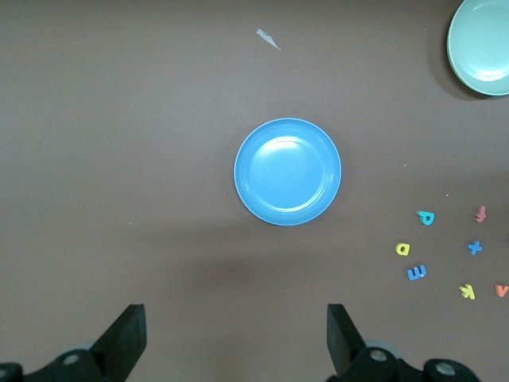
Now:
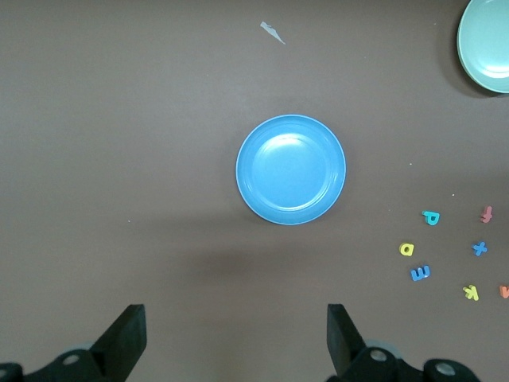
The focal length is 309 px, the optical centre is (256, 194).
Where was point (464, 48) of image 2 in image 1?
[454, 53]
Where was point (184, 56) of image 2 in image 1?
[183, 63]
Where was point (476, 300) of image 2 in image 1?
[473, 299]
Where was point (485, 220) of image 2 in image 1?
[479, 219]
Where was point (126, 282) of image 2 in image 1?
[127, 283]
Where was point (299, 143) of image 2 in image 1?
[295, 146]
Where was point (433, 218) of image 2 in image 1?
[428, 218]
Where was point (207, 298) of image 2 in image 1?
[206, 299]
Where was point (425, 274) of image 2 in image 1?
[421, 274]
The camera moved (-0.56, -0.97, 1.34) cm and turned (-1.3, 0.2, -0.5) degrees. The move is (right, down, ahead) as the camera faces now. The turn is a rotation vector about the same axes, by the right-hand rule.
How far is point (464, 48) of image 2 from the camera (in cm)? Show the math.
Same point in image 1: (454, 53)
Lens distortion: small
With the camera's turn undone = (454, 53) rotated by (1.3, -0.2, 0.5) degrees = (456, 47)
Parallax in x = 456 - 464 = -8 px, too small to triangulate
Depth by eye: about 55.3 cm
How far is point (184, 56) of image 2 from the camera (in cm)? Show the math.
Same point in image 1: (183, 63)
Lens distortion: small
With the camera's turn undone = (183, 63) rotated by (1.3, -0.2, 0.5) degrees = (182, 54)
Parallax in x = 182 - 184 = -2 px, too small to triangulate
Depth by eye: about 53.8 cm
